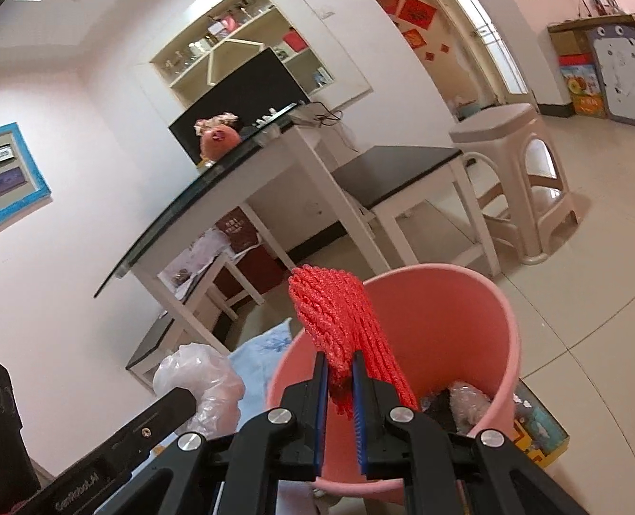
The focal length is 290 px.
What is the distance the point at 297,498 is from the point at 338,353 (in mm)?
173

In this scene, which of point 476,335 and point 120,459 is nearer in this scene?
point 120,459

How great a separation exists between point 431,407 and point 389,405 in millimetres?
306

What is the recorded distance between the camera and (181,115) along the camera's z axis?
54.97 inches

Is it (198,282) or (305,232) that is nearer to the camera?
(198,282)

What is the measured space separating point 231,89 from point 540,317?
1685 mm

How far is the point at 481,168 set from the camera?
5.137 feet

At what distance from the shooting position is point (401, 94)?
1.571 m

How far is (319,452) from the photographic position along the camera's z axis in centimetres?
6.5

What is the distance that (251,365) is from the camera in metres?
0.364

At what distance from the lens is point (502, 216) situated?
901 mm

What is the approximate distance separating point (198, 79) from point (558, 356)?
2.317m

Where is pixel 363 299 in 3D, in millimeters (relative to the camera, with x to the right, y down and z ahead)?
(24, 22, 149)

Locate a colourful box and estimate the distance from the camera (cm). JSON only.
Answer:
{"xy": [540, 427], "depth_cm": 24.1}

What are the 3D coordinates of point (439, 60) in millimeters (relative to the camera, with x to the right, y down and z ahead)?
(1210, -2116, 2357)

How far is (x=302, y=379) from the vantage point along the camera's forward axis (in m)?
0.285

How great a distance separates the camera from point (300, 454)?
6.4 centimetres

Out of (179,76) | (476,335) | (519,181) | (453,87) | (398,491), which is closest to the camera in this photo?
(398,491)

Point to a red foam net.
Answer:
(338, 316)
